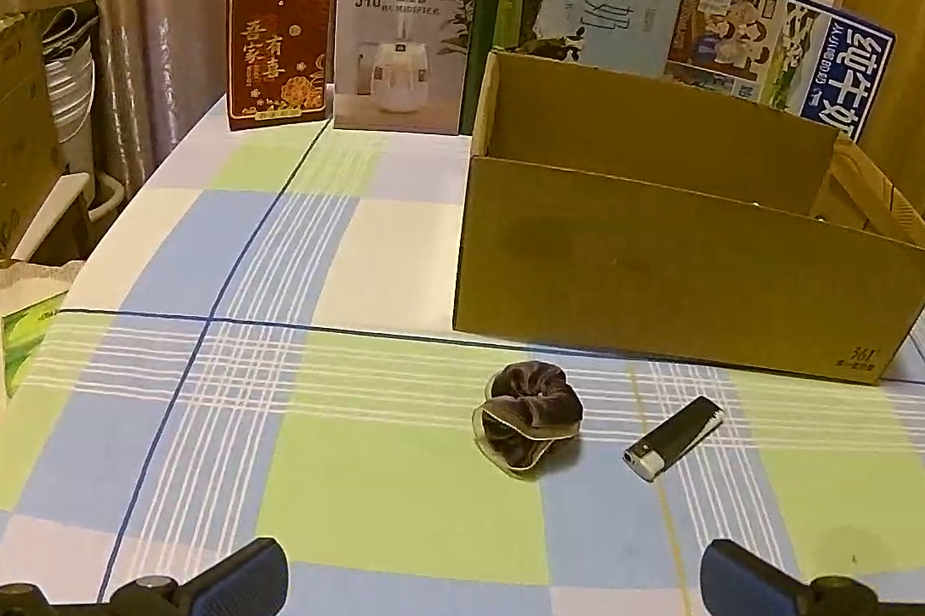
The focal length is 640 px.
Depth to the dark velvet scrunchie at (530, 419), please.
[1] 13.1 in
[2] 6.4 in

[1]

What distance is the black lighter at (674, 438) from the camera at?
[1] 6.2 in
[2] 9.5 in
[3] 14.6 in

[3]

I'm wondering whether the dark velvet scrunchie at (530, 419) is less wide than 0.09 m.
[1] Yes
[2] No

[1]

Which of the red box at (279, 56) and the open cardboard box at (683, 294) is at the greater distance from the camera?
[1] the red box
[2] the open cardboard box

[1]

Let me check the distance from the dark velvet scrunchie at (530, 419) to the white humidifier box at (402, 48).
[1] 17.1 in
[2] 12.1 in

[1]

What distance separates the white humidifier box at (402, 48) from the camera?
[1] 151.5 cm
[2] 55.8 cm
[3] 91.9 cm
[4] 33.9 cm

[2]

